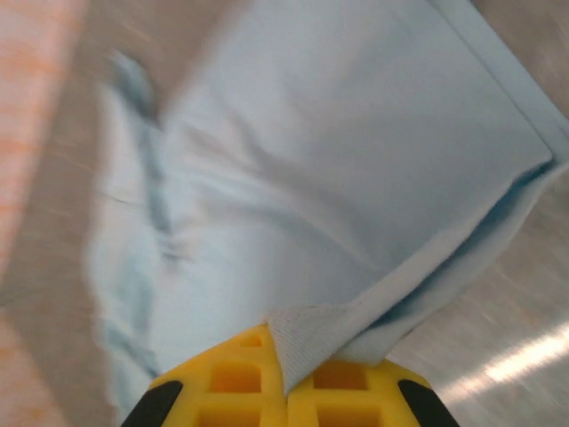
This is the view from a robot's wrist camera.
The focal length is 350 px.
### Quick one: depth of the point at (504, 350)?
~0.241 m.

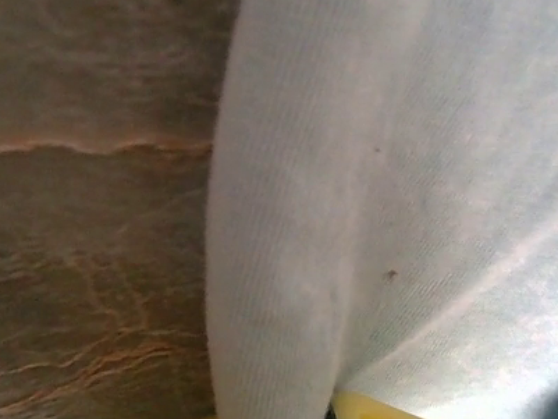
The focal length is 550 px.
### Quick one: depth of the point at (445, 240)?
~0.075 m.

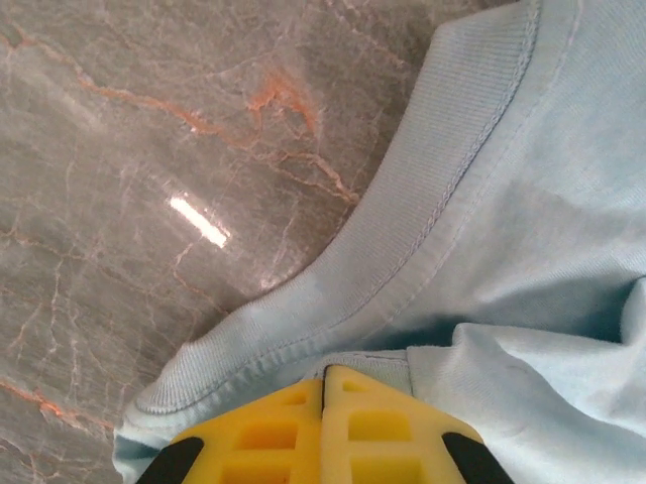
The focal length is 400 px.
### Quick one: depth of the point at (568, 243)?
~0.099 m.

